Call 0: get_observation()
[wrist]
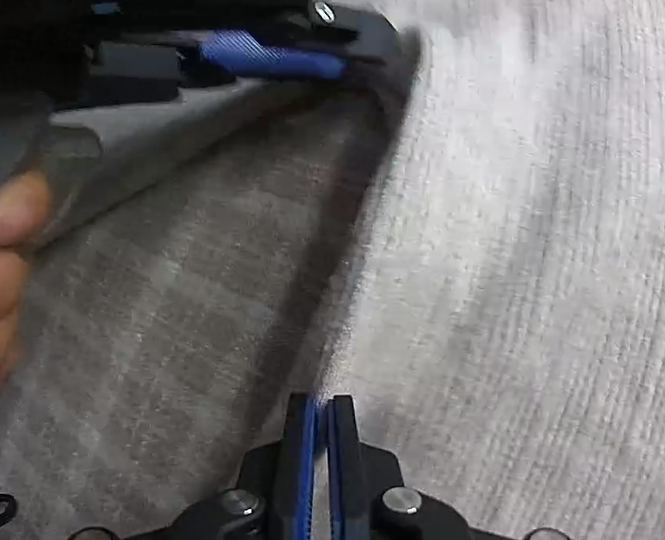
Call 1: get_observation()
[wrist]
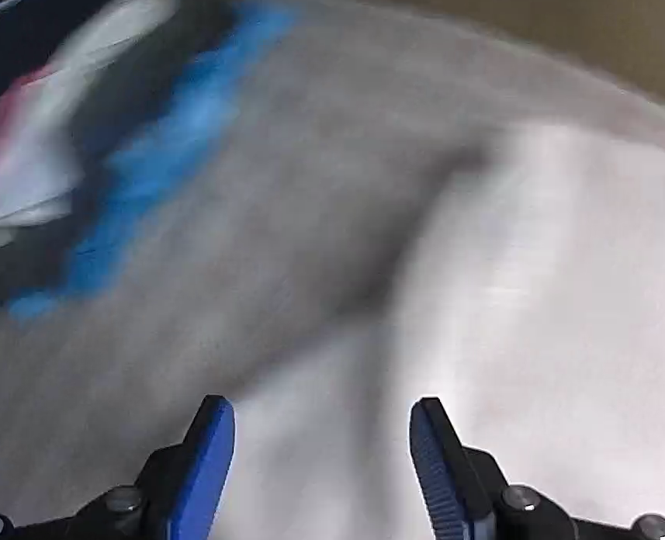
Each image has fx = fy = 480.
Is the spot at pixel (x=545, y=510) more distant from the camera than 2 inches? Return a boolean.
true

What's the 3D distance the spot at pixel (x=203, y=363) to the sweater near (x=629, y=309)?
Roughly 7.8 inches in a straight line.

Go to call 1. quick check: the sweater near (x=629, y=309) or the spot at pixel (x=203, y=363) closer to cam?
I'd say the sweater near (x=629, y=309).

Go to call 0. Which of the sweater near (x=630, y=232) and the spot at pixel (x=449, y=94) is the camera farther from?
My answer is the spot at pixel (x=449, y=94).

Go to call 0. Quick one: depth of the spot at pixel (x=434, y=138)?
It's roughly 5.5 inches from the lens.

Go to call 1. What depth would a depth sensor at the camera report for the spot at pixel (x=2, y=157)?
About 8.5 inches.

